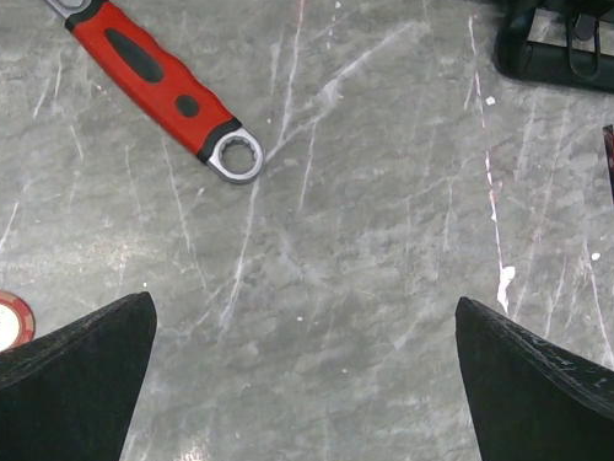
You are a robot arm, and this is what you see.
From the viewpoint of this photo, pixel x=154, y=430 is 30.4 cm away.
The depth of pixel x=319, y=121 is 34.7 cm.
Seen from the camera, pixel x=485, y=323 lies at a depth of 12.0 cm.
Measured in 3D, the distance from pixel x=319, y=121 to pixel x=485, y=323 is 24.7 cm.
